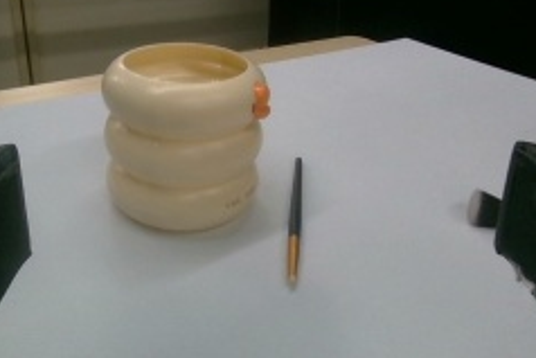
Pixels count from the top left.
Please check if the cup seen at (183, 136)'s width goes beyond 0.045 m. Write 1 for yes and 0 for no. 1
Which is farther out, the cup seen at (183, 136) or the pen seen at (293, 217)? The pen
